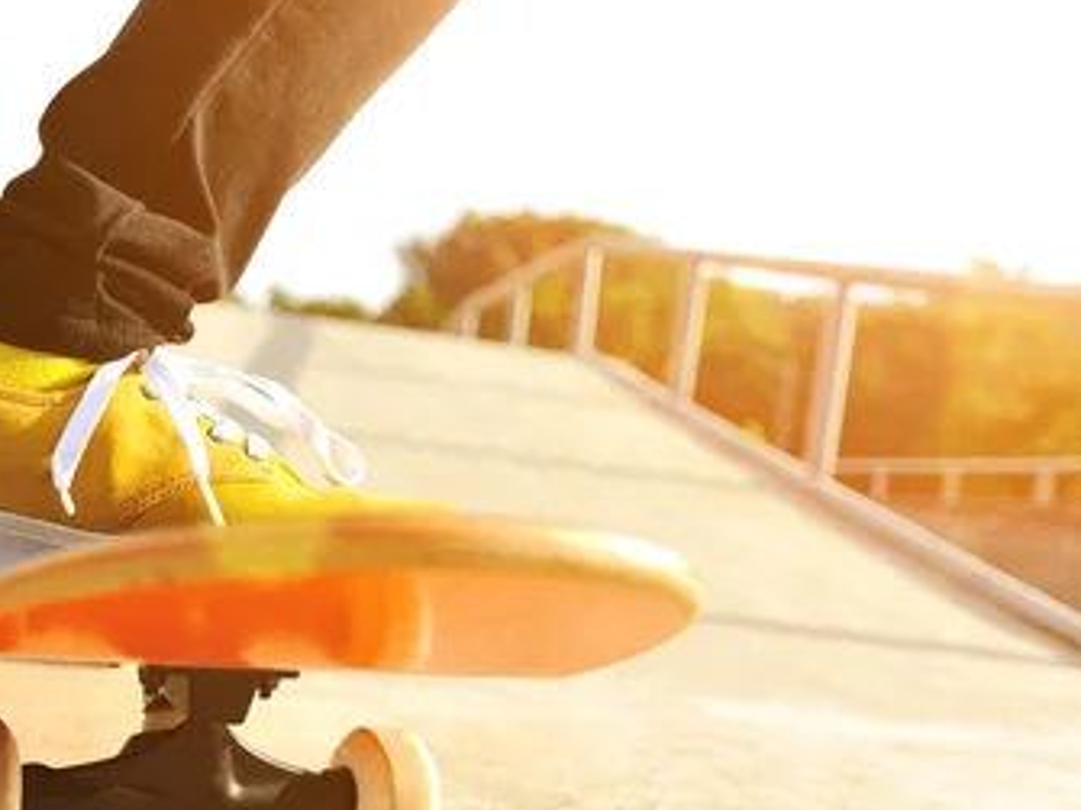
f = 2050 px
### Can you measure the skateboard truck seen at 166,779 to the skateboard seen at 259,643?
approx. 11.6 cm

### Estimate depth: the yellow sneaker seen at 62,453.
approx. 80.1 cm

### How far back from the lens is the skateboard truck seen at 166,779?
approx. 80.7 cm

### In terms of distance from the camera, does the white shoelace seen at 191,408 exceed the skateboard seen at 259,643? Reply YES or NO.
YES

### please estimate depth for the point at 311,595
approx. 69.4 cm

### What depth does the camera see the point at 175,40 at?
approx. 84.3 cm

